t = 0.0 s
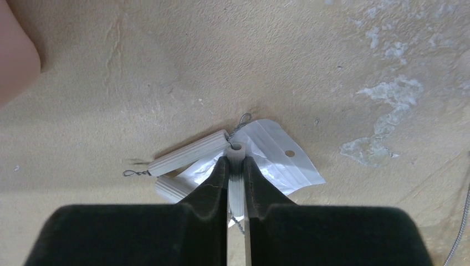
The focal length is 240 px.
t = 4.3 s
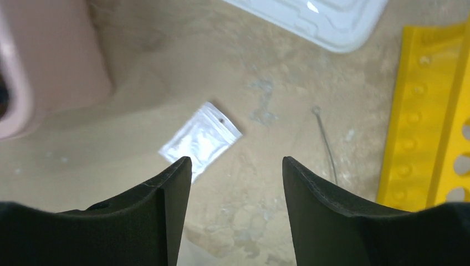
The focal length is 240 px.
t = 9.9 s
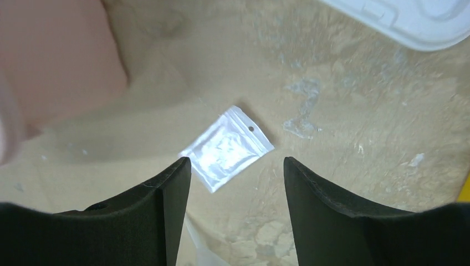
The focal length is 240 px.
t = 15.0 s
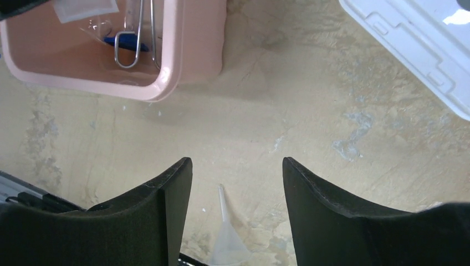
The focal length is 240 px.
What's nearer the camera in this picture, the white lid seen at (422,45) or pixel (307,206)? pixel (307,206)
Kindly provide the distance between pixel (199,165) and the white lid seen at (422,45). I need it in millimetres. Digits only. 303
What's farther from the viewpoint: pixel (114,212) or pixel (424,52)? pixel (424,52)
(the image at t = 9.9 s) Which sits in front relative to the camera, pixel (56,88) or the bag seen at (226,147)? pixel (56,88)
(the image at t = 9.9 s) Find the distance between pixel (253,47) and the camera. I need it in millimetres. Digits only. 222
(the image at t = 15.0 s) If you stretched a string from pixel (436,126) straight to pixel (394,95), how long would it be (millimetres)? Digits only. 53
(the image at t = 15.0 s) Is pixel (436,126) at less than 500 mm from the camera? yes
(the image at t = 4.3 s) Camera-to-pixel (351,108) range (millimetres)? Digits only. 290
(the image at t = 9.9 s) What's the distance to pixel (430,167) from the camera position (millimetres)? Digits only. 224
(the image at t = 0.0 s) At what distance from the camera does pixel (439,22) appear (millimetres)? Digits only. 109
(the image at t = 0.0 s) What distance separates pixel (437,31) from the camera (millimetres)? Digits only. 111
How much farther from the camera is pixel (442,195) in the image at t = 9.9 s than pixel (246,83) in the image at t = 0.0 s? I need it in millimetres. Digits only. 102
